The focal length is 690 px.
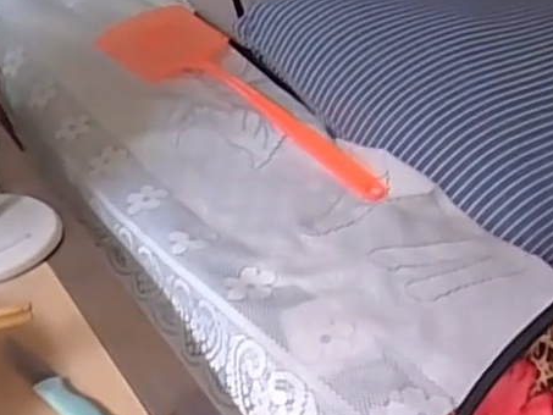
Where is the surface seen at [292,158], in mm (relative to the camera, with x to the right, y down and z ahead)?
(16, -48, 668)

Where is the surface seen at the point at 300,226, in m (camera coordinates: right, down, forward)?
(0.020, 0.016, 0.568)

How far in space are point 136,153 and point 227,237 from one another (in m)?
0.166

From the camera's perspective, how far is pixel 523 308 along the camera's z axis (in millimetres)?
469

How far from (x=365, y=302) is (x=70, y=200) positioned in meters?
0.396

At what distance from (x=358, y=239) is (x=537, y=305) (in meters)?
0.142

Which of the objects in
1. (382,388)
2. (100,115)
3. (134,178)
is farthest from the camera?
(100,115)

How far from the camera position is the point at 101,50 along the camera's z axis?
865 millimetres

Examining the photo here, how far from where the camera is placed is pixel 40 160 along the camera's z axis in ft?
2.582

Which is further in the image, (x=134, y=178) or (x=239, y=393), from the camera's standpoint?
(x=134, y=178)

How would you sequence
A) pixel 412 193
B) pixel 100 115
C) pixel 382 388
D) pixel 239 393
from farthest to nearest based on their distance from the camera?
pixel 100 115 > pixel 412 193 > pixel 239 393 > pixel 382 388

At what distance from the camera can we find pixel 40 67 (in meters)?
0.808

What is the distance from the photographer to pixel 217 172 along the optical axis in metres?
0.654

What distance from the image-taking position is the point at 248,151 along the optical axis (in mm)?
677

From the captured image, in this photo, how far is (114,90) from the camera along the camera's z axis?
775 millimetres

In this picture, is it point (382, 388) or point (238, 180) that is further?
point (238, 180)

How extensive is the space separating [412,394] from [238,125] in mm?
368

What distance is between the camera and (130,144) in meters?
0.695

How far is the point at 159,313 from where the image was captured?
594 millimetres

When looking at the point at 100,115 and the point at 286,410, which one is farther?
the point at 100,115

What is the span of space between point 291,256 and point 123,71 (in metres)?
0.402

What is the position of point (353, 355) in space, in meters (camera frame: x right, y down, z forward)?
(0.049, 0.095, 0.440)

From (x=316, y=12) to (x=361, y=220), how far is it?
1.046ft
